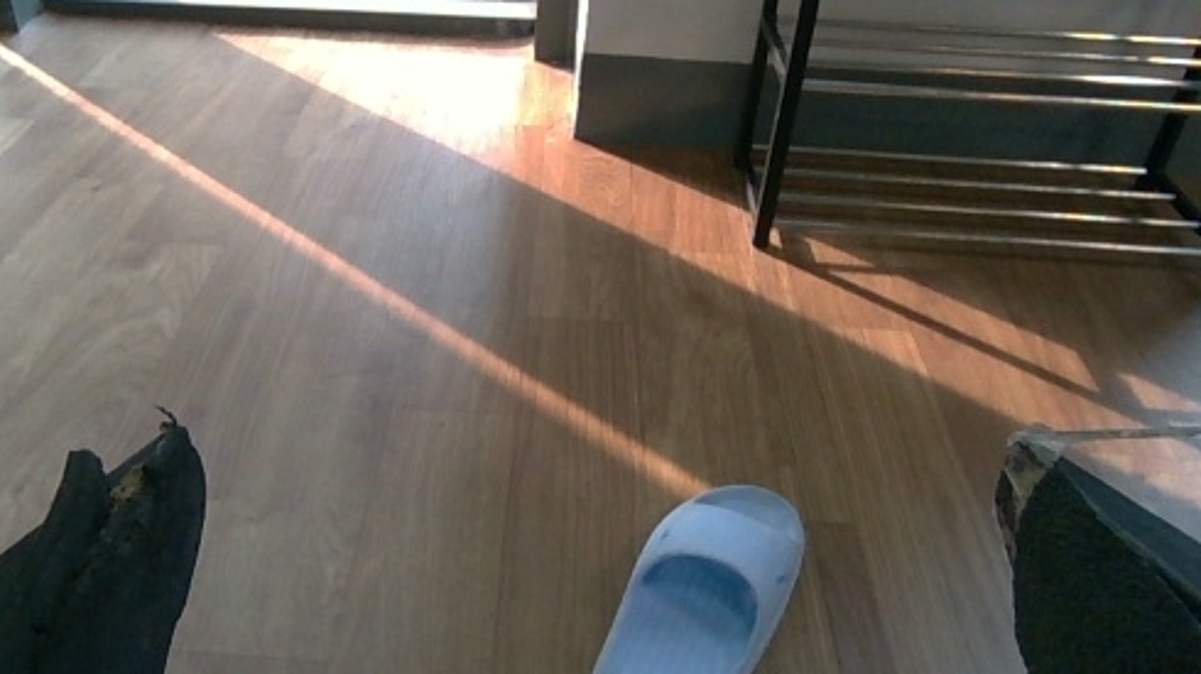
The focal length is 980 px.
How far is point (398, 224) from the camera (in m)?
1.067
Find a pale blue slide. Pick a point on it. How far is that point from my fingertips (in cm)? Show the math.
Where the fingertips would meet: pixel (590, 461), depth ≈ 10.2 cm
Pale blue slide: pixel (714, 574), depth ≈ 65.0 cm
Forward = object depth - fingertip depth = 65.0 - 10.2 = 54.8 cm
Right of the fingertips ≈ 13.1 cm
Down from the fingertips ≈ 19.1 cm
Straight-line distance = √(forward² + right² + down²) = √(54.8² + 13.1² + 19.1²) = 59.5 cm
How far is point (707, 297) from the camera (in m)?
0.952
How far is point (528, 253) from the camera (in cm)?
101.5
